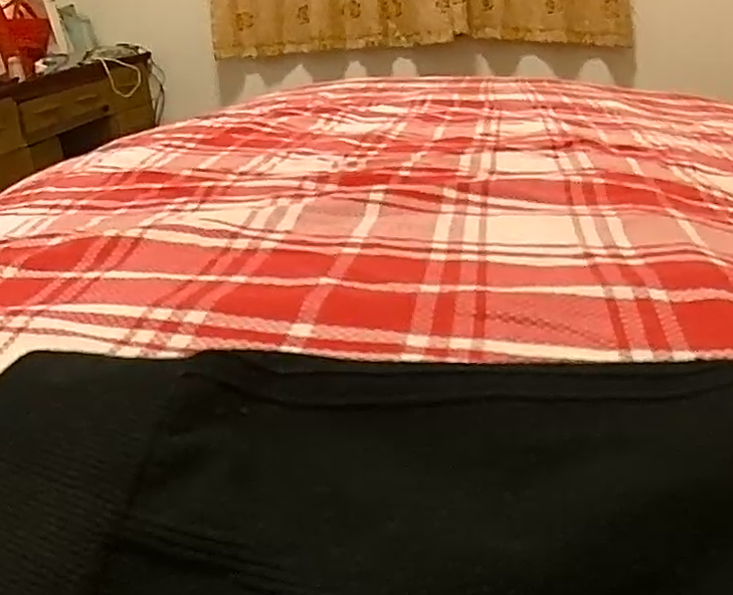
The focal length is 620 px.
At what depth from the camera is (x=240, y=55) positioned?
7.535 ft

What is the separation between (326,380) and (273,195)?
248 mm

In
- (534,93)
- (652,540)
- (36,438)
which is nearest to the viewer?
(652,540)

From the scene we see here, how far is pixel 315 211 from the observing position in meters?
0.341

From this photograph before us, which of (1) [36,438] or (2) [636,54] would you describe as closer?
(1) [36,438]

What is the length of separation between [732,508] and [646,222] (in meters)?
0.229

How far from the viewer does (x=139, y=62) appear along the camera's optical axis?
2.295 metres

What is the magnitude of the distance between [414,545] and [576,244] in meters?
0.207

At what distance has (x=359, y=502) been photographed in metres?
0.120

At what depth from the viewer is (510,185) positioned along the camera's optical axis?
1.248ft

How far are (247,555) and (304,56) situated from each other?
7.999ft

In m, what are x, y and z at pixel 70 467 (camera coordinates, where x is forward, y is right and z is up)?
(0.124, -0.067, -0.036)

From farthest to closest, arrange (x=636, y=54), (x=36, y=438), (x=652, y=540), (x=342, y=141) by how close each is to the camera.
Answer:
(x=636, y=54) → (x=342, y=141) → (x=36, y=438) → (x=652, y=540)

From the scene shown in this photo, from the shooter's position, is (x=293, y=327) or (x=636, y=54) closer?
(x=293, y=327)

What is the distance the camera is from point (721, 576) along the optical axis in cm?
10.0

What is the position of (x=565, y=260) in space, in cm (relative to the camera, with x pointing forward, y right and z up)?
(26.2, 8.6, 1.9)

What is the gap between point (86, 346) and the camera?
0.204 metres

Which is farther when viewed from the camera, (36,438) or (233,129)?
(233,129)

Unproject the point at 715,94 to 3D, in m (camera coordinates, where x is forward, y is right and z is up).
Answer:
(2.004, 1.294, 0.854)

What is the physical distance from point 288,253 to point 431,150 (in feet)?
0.836

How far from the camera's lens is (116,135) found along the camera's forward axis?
2.213 meters

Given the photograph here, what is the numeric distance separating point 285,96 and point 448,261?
96.0 centimetres

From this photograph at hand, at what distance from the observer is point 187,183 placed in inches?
16.84
